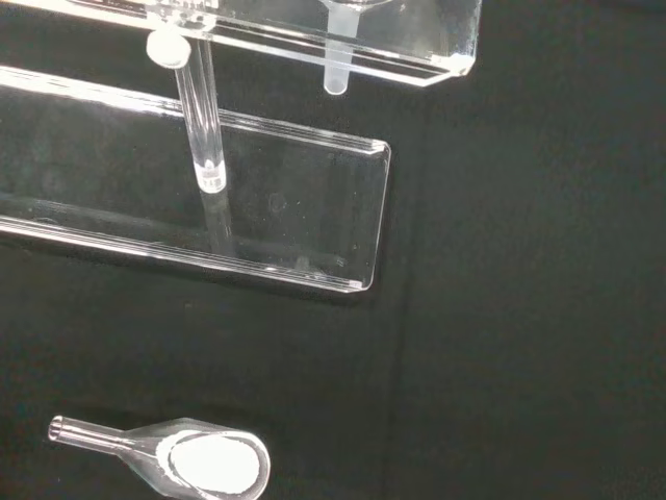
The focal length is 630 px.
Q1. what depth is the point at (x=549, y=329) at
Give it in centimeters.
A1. ~35.9 centimeters.

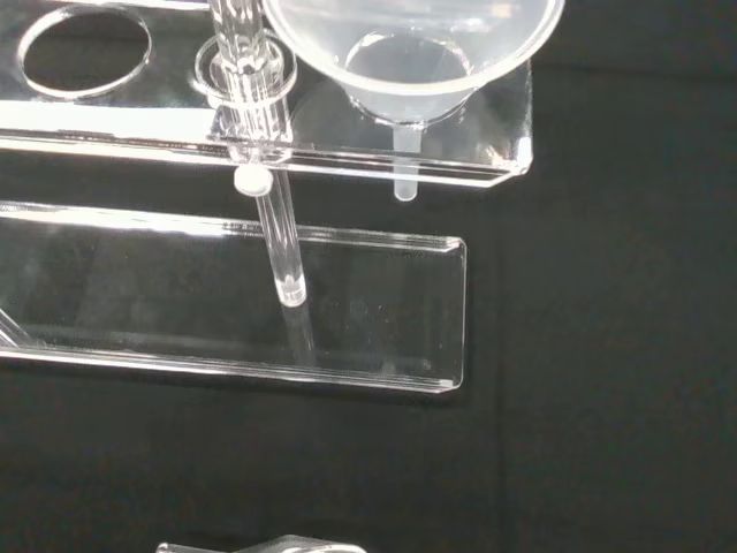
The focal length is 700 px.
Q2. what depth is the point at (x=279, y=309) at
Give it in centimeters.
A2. ~40.2 centimeters.

